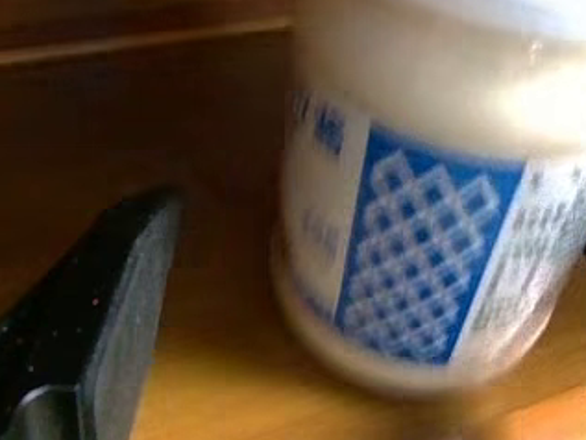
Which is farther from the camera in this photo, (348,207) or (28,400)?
(348,207)

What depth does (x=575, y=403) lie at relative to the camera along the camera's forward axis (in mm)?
132

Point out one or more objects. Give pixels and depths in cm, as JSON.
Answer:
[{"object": "short white plastic jar", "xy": [492, 69], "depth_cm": 8.5}]

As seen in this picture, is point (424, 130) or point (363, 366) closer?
point (424, 130)

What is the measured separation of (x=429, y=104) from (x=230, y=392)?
6.6 cm

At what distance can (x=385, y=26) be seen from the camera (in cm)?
8.8

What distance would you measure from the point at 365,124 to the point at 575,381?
7.2 cm

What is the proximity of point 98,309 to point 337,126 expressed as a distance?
0.135 feet

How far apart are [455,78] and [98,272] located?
47 millimetres

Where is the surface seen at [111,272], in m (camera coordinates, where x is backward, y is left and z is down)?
(-0.084, 0.020, 0.006)

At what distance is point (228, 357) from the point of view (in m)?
0.134

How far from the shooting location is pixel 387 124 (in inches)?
3.73

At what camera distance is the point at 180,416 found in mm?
126

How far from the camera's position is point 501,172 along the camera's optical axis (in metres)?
0.094

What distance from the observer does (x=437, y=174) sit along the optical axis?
9.6 cm

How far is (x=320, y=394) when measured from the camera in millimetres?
131

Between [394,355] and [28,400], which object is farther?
[394,355]

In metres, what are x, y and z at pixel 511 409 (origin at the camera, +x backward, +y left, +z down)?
(-0.131, -0.040, 0.034)
